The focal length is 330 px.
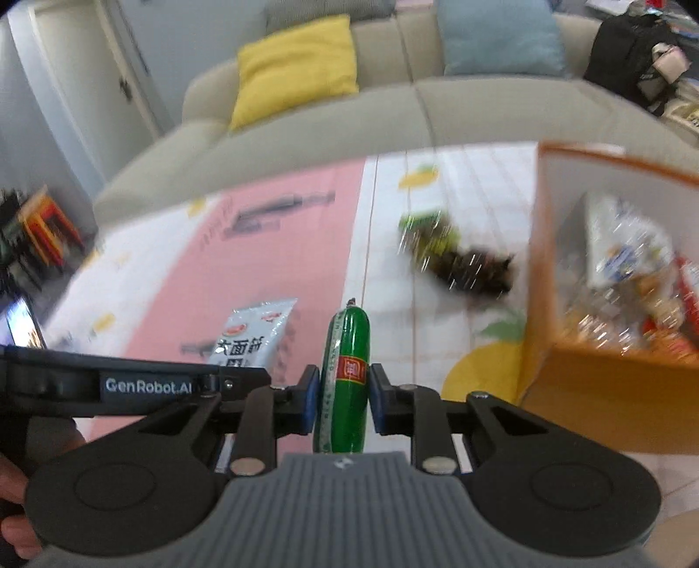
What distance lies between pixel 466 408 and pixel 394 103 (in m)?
0.861

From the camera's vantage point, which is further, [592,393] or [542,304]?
[542,304]

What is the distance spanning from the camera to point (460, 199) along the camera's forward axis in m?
0.387

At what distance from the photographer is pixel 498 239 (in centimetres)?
32.2

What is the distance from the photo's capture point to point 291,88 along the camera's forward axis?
0.867 m

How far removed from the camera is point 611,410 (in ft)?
0.389

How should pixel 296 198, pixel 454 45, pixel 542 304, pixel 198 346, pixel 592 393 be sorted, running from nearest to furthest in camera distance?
pixel 592 393 < pixel 542 304 < pixel 198 346 < pixel 296 198 < pixel 454 45

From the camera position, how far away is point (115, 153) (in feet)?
6.708

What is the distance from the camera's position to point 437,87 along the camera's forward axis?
78.9 centimetres

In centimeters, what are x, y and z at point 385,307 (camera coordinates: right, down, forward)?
(3.6, 1.2, 30.1)

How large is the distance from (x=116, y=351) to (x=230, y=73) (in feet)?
4.018

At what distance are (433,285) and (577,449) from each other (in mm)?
257

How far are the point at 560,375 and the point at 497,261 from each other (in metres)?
0.168

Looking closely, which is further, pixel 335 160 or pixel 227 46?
pixel 227 46

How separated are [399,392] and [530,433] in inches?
1.69

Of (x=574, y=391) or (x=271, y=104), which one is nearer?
(x=574, y=391)

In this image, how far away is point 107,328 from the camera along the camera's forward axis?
16.26 inches

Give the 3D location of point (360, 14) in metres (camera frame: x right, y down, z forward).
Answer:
(0.053, -1.052, 0.891)

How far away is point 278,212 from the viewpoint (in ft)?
1.596

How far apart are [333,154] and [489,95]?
0.447 metres

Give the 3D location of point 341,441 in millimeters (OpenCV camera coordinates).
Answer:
(-2, 54, 112)

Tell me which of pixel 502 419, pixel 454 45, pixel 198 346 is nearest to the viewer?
pixel 502 419

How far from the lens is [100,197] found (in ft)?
2.637
